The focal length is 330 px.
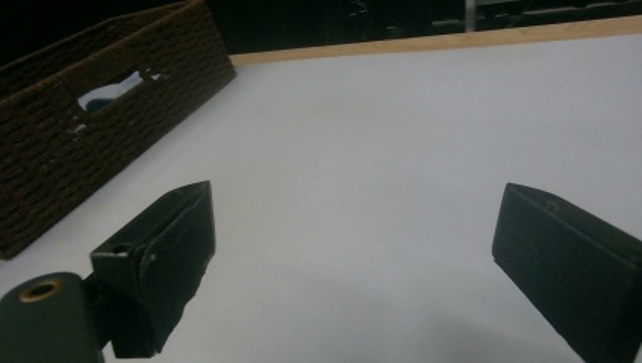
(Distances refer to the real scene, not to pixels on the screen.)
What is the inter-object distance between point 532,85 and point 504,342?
24.4 centimetres

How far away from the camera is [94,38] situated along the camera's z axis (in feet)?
1.889

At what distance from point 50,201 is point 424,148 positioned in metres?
0.378

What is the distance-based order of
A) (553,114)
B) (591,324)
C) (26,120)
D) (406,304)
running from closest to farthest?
1. (591,324)
2. (406,304)
3. (553,114)
4. (26,120)

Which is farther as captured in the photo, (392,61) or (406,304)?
(392,61)

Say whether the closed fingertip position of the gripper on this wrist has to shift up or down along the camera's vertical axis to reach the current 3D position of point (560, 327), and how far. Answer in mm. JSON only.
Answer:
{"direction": "down", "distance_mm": 24}

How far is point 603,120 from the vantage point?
0.246 m

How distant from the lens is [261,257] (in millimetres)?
240

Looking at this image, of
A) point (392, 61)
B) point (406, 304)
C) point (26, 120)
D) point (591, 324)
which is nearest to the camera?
point (591, 324)

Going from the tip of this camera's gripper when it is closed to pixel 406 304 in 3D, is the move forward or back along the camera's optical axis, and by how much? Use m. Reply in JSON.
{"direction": "forward", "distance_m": 0.074}

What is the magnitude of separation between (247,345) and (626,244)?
0.187 metres

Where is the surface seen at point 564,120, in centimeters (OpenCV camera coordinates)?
(19.3, -4.9, 25.7)

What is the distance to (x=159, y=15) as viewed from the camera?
52.4 centimetres

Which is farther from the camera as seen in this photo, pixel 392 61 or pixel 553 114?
pixel 392 61

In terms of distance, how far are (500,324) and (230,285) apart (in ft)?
0.547

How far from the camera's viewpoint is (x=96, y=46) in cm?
57.8

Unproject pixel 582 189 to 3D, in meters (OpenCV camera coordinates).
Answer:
(0.167, 0.005, 0.207)

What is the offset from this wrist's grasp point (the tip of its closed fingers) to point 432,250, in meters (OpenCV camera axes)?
(0.062, 0.035, 0.094)

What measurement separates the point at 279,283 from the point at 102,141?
0.964 feet

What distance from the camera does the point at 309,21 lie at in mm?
1640

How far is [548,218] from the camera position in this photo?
0.076 m

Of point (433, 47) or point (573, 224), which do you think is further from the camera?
point (433, 47)

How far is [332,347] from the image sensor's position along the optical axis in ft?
0.592

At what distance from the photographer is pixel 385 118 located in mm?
327

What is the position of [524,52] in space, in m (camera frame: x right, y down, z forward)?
(0.218, -0.139, 0.347)

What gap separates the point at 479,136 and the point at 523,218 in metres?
0.208

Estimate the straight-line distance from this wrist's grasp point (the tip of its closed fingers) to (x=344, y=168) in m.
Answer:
0.176
